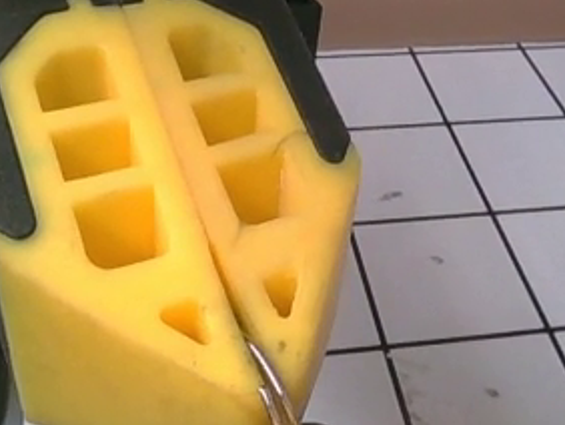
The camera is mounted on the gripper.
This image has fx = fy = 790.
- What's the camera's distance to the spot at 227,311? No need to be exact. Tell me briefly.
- The depth of the spot at 227,311 is 0.09 meters.
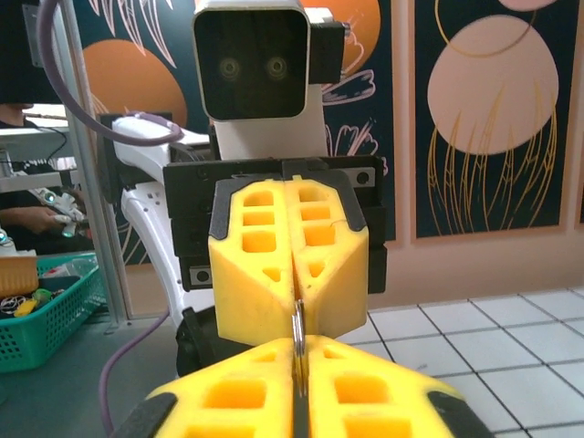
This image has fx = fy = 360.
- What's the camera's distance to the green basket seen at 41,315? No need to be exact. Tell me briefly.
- The depth of the green basket seen at 41,315 is 0.57 meters.
